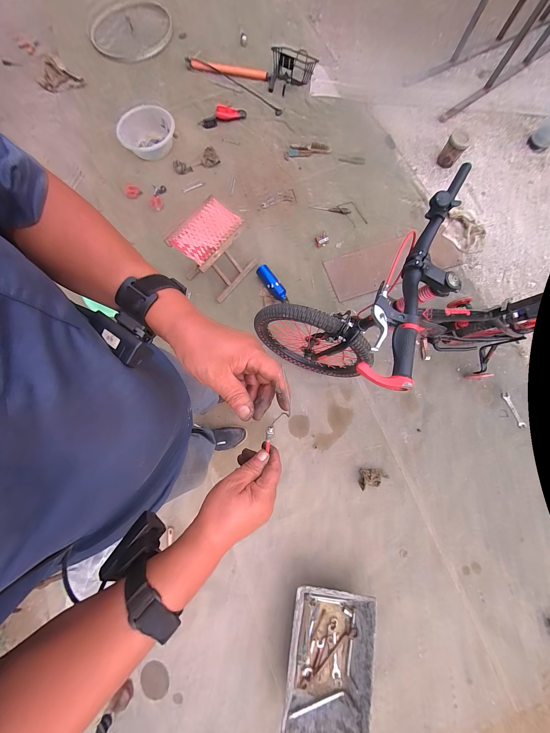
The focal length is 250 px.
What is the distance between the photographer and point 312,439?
1.19 m

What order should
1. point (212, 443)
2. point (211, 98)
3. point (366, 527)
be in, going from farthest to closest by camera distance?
point (211, 98) > point (366, 527) > point (212, 443)

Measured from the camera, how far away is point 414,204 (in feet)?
4.29

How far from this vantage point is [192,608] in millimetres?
1030

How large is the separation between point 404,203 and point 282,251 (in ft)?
2.27

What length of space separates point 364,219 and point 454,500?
4.836 ft

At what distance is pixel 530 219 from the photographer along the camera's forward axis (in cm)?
126.2

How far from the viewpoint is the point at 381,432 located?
1.16 meters

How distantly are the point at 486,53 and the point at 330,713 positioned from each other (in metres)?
3.13

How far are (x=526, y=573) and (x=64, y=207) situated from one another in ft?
5.91

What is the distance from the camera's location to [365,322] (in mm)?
706

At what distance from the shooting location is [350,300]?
129.5cm

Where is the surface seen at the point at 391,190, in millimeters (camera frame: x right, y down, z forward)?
(628, -948, 1323)

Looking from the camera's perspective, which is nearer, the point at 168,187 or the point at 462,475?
the point at 462,475

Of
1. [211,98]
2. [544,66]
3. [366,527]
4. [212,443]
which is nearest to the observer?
[212,443]

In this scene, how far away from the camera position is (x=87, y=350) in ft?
0.77

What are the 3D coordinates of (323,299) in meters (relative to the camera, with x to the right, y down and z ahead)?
(0.261, -0.360, 1.311)

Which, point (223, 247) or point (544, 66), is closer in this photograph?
point (223, 247)

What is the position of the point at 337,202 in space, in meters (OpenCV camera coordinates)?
(0.350, -0.916, 1.367)

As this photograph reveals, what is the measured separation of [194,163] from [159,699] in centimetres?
266.4

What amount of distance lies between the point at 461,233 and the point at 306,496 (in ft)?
5.01

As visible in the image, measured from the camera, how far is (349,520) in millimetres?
1116

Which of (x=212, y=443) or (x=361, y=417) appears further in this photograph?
(x=361, y=417)
